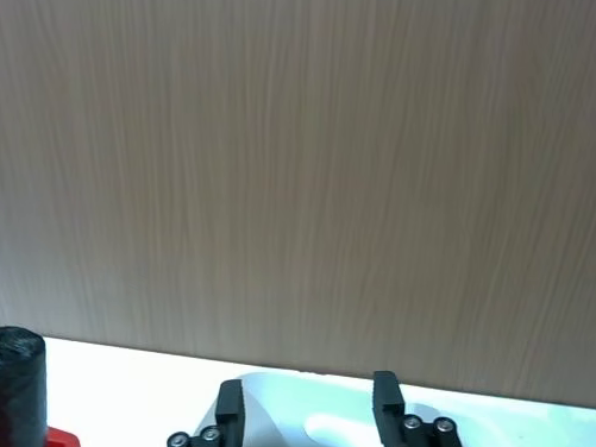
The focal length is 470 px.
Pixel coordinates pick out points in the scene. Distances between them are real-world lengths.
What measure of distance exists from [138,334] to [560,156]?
0.457m

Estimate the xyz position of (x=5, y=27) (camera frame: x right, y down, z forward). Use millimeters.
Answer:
(-250, -167, 405)

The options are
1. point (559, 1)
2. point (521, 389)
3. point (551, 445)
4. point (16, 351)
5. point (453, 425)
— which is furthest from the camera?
point (521, 389)

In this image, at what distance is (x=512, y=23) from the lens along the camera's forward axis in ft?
1.156

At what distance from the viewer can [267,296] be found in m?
0.480

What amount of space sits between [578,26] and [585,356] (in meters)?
0.307

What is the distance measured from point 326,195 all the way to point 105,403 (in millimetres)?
295

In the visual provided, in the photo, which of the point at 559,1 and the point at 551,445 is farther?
the point at 551,445

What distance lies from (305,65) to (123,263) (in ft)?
0.894

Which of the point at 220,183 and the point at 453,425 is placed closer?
the point at 453,425

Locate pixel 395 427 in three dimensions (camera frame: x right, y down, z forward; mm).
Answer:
(29, 61, 136)

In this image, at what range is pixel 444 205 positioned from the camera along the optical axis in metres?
0.415

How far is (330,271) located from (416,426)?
323mm

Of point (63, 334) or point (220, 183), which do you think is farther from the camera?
point (63, 334)

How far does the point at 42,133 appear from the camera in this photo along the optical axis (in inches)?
17.33

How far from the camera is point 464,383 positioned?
1.610 ft

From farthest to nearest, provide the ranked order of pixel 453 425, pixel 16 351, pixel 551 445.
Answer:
1. pixel 551 445
2. pixel 16 351
3. pixel 453 425

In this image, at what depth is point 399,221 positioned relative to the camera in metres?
0.428

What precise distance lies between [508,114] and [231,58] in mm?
229

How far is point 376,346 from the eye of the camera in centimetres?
48.7

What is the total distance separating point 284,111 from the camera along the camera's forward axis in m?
0.402

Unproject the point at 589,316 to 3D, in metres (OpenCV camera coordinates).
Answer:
(0.277, 0.089, 0.438)

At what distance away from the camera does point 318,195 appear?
428 millimetres
